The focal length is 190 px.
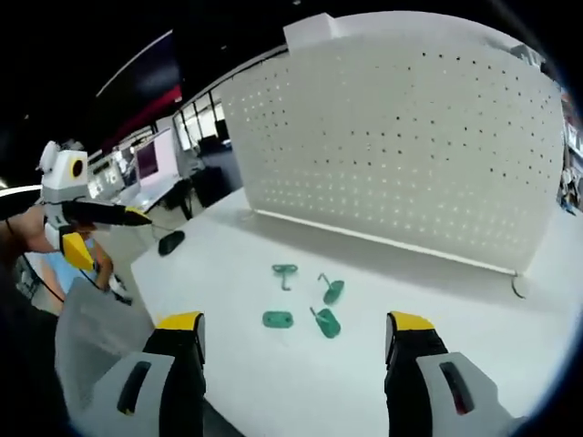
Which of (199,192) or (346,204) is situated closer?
(346,204)

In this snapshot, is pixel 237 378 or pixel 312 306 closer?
pixel 237 378

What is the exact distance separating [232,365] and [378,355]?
186mm

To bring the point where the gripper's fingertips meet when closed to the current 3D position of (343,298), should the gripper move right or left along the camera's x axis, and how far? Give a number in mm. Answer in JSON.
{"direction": "right", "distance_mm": 61}

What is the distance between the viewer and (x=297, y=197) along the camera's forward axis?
0.422 meters

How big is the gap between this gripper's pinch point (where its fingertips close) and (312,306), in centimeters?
15.2

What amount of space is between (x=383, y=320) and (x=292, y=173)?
320 millimetres

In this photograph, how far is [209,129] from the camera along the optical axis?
4.749 metres

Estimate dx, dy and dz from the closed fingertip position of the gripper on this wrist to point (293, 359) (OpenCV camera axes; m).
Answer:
(-0.013, 0.112, 0.072)

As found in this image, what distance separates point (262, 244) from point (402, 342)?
14.62 inches

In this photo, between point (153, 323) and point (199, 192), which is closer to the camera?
point (153, 323)

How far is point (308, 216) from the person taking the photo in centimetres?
43.5

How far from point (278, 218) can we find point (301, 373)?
38.0 cm

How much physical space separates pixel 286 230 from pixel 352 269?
7.40 inches

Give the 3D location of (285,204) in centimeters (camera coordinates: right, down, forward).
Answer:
(-2.2, -5.0, 45.9)

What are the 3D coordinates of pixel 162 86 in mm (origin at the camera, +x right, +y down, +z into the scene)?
(-480, -506, 433)

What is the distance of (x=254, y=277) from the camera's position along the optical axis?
0.337 metres

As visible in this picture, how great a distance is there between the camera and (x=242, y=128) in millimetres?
402

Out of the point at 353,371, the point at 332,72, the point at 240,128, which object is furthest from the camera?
the point at 240,128

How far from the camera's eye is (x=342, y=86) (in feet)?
0.763

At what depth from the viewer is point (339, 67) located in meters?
0.215

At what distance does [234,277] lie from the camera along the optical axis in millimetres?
344

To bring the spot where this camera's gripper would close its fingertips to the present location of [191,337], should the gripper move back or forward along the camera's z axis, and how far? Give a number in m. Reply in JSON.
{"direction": "back", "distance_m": 0.057}

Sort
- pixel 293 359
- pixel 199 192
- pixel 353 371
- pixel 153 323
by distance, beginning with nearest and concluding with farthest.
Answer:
1. pixel 353 371
2. pixel 293 359
3. pixel 153 323
4. pixel 199 192

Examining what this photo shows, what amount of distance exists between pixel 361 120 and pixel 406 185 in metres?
0.123

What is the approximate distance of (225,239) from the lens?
45.8 centimetres

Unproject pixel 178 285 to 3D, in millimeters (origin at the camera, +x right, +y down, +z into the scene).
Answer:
(-248, 127, 342)
